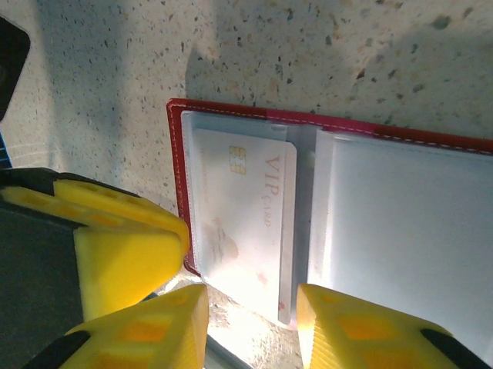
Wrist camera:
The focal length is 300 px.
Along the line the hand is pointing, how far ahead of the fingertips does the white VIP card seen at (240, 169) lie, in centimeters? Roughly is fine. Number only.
5
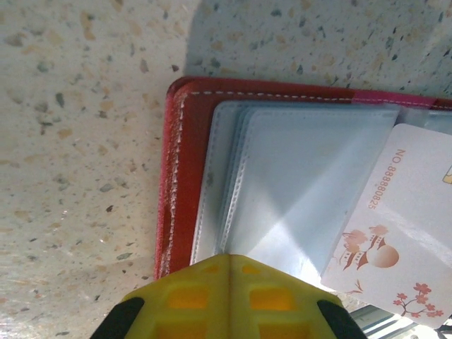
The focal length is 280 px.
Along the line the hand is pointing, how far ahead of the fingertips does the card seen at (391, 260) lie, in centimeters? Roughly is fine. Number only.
2
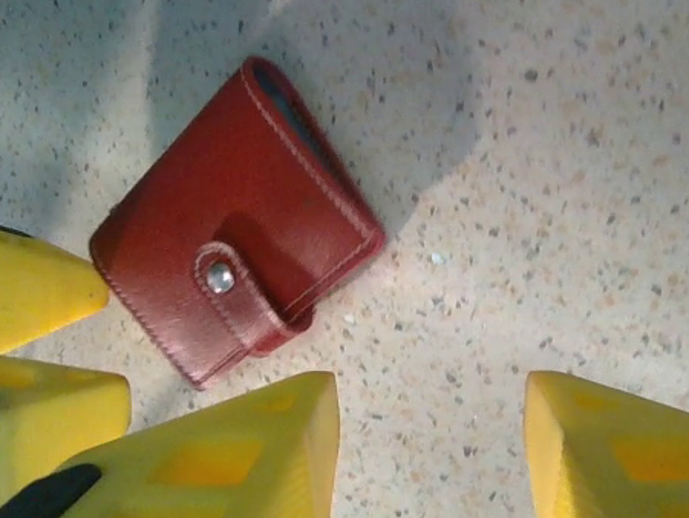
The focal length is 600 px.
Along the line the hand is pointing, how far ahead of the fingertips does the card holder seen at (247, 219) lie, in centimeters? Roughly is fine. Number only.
10
